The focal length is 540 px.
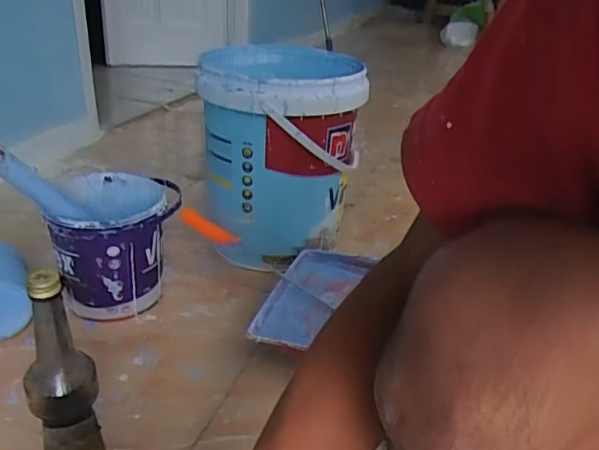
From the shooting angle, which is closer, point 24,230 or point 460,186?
point 460,186

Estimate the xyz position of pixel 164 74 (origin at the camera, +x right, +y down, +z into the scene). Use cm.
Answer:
(-60.3, -67.2, 242.4)

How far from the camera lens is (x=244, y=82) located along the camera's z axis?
89.1 centimetres

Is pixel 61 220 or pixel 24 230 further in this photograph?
pixel 24 230

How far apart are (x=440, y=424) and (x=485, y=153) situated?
125 millimetres

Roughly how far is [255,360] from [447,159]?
616 millimetres

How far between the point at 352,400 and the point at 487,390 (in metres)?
0.19

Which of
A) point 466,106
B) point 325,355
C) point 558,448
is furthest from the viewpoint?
point 325,355

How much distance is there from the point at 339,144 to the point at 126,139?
39.38 inches

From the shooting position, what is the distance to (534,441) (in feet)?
0.67

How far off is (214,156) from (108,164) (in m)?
0.69

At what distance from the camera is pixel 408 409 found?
0.23m

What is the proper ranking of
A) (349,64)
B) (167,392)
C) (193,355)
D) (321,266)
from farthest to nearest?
(349,64) → (321,266) → (193,355) → (167,392)

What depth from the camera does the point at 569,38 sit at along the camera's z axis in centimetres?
21.2

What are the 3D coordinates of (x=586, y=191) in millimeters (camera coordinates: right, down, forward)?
(124, -14, 234)

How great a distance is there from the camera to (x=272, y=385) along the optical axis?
784 millimetres

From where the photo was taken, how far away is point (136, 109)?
2090mm

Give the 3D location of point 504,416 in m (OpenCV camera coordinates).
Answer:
(0.076, 0.071, 0.202)

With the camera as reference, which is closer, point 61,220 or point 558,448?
point 558,448

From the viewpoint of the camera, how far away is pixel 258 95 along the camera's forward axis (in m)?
0.88

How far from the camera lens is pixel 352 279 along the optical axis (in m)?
0.96

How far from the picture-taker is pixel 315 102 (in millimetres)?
885

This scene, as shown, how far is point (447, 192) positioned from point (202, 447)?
53.9cm
